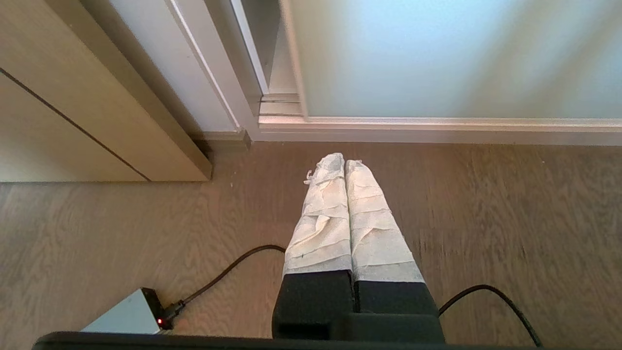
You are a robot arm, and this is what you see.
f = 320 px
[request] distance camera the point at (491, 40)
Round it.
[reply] roughly 0.54 meters
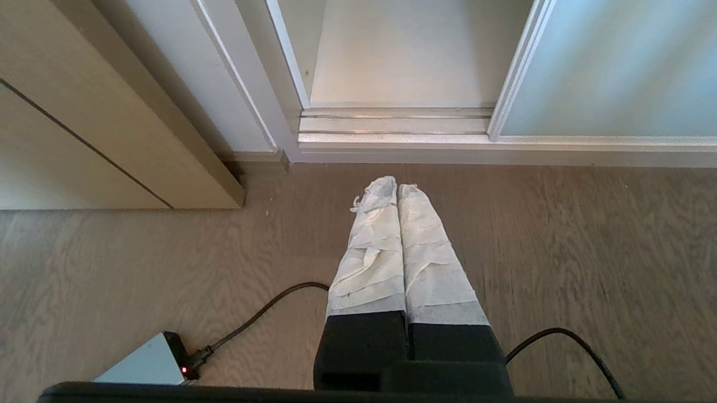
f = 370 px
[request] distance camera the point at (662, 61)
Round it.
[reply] roughly 0.56 meters
